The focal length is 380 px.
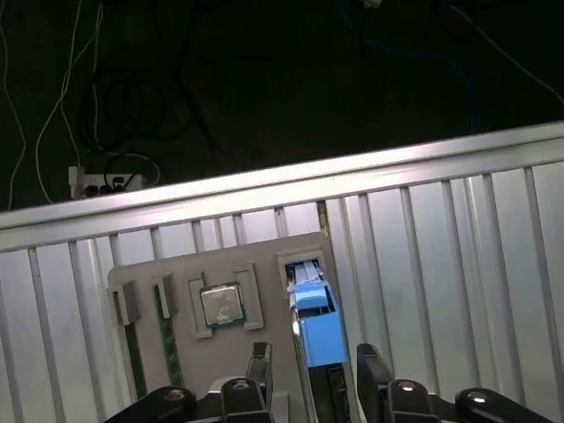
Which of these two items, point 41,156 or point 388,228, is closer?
point 388,228

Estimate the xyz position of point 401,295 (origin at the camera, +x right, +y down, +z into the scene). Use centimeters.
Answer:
(11.4, 8.0, 35.7)

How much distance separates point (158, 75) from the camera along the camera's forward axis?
1.199 metres

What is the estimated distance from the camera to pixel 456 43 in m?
1.187

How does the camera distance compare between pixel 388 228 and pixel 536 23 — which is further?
pixel 536 23

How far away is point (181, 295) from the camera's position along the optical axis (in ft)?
1.145

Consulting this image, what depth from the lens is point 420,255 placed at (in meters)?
0.356

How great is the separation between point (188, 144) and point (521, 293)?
40.74 inches

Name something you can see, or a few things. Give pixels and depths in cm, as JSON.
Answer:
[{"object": "disk", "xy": [317, 334], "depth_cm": 19.7}, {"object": "green memory stick", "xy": [169, 336], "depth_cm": 34.1}, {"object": "square processor chip", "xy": [222, 306], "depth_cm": 33.9}, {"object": "grey fixture plate", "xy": [270, 255], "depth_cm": 35.1}]

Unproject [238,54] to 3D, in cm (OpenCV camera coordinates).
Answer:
(-13.8, -49.4, 119.0)

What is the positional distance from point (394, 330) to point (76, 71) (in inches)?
50.28

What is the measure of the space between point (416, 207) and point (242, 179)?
167 millimetres

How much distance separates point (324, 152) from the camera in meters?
1.189

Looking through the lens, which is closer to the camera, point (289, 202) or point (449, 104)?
point (289, 202)

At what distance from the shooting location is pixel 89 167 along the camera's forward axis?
1.206 m

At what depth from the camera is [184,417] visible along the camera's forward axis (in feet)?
0.328

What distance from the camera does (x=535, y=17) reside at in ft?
3.898

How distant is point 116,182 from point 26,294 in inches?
34.58
